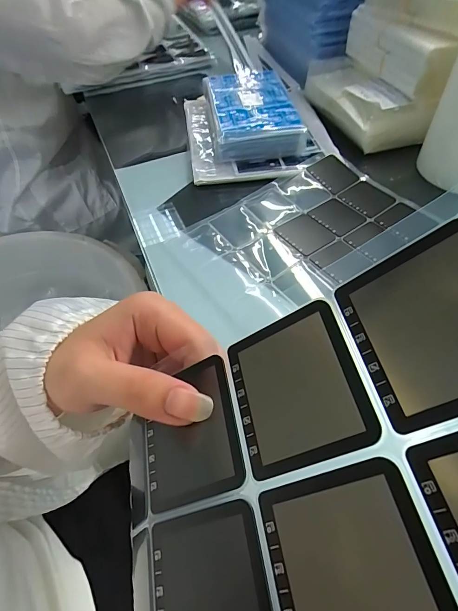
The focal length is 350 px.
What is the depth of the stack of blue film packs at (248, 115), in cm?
53.0
